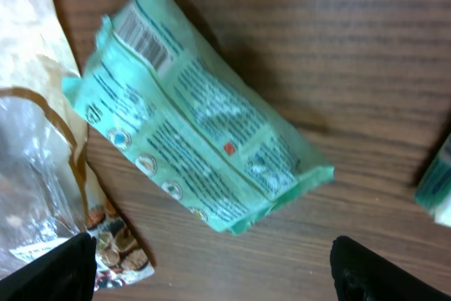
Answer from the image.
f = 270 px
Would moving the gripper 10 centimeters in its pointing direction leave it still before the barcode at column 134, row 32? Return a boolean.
False

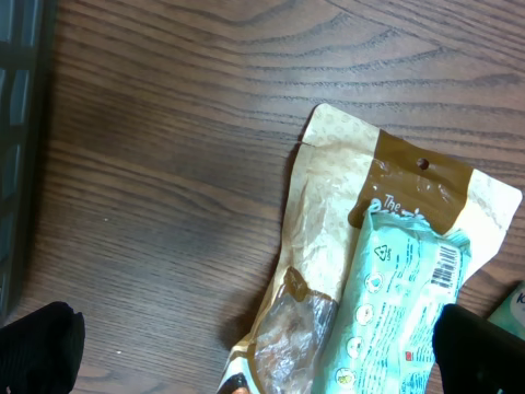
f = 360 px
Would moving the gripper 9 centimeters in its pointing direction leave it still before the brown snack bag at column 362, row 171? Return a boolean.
True

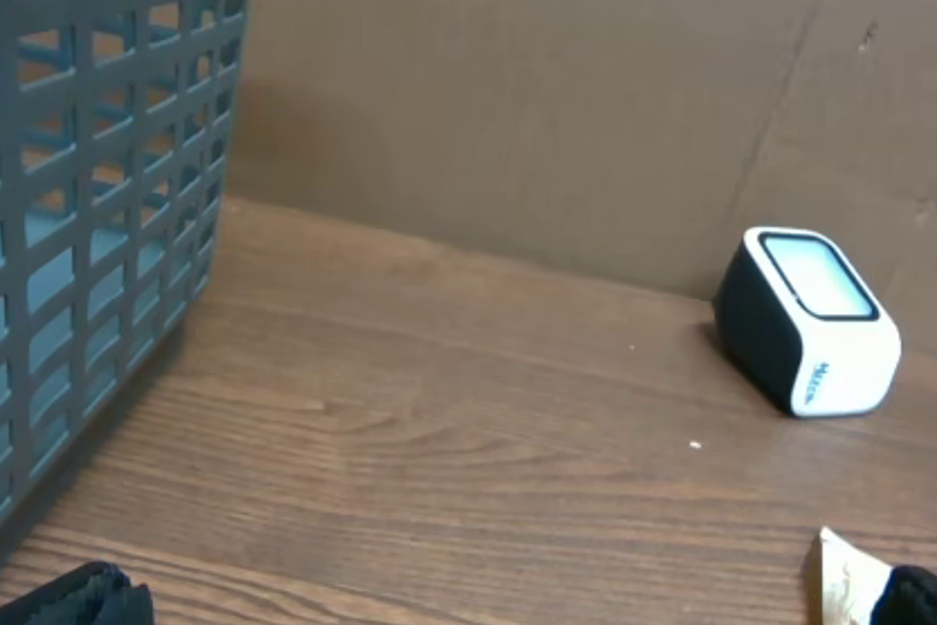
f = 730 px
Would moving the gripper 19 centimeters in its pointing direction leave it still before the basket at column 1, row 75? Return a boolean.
False

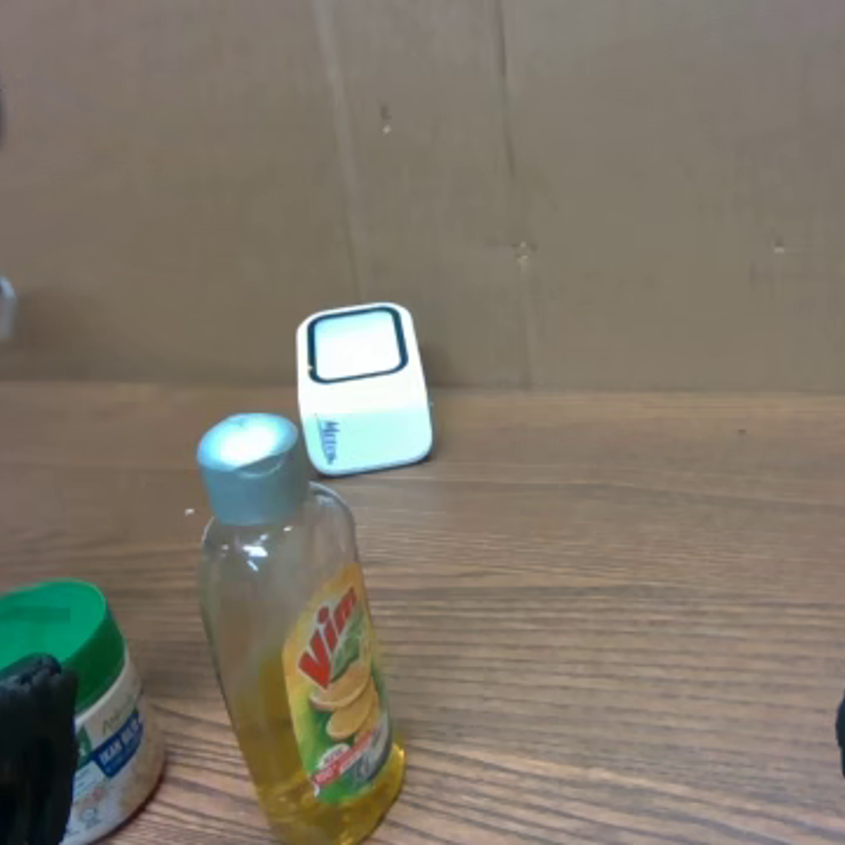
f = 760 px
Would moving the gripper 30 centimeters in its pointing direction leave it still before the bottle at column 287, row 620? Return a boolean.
False

